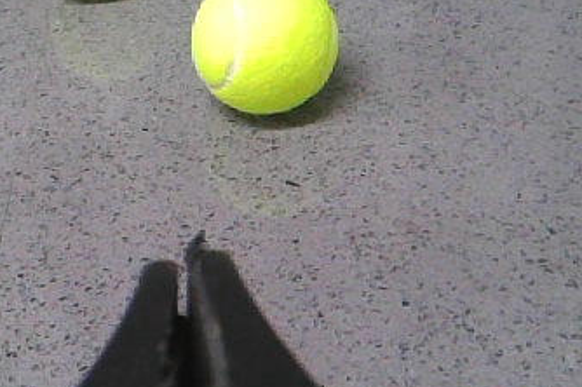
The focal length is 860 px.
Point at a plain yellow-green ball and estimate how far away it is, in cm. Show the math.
Position in the image: (265, 37)
Endpoints: (192, 40), (337, 40)
Size in the image = 337 − 192 = 145 px
True size ≈ 6.4 cm
Depth = focal length × true size / size in the image = 860 × 6.4 / 145 = 38.0 cm
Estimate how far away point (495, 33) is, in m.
0.44
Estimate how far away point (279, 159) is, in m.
0.38
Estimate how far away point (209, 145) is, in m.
0.39
